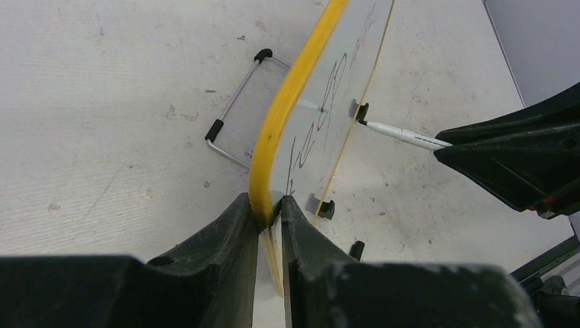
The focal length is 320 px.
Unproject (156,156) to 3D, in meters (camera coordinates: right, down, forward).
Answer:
(-0.137, -0.008, 0.324)

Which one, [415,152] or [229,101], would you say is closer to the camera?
[229,101]

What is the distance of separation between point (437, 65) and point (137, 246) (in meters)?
0.582

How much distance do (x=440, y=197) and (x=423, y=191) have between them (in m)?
0.038

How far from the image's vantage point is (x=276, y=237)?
5.60 inches

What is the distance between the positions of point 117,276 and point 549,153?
0.936 feet

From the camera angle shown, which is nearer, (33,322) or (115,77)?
(33,322)

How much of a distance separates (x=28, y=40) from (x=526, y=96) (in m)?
0.965

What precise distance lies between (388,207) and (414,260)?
8.3 cm

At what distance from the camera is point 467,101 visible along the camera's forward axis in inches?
24.66

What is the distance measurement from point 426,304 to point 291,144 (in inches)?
3.55

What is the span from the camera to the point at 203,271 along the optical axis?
0.196 feet

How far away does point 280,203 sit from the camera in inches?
5.31

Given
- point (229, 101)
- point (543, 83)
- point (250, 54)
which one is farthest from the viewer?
point (543, 83)

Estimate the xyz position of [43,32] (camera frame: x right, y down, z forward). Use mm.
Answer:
(-240, -128, 302)

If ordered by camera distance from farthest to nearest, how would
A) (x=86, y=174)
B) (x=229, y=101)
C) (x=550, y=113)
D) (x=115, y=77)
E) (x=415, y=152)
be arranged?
(x=415, y=152)
(x=229, y=101)
(x=115, y=77)
(x=86, y=174)
(x=550, y=113)

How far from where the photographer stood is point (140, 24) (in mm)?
351

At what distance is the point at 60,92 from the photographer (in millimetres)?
296

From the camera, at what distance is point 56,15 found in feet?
1.020

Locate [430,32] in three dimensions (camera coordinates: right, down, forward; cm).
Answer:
(27.0, -25.3, 62.7)

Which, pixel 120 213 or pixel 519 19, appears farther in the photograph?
pixel 519 19

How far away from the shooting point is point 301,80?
0.346ft

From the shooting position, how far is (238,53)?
403 millimetres
